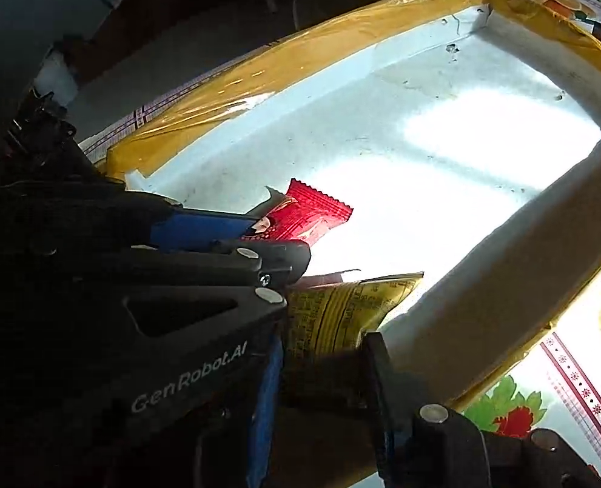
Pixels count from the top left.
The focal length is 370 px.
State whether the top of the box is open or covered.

Open at the top

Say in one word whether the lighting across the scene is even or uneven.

Uneven

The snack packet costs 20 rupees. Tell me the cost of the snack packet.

20 rupees

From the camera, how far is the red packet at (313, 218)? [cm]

16.3 centimeters or so.

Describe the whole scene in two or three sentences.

A black gripper with blue parts reaches into a shallow, pale-lined box edged with shiny tan tape. A red packet and a yellow packet are near its jaws, and bright light falls across the box floor. A patterned cloth with a red and green design shows beneath the box.

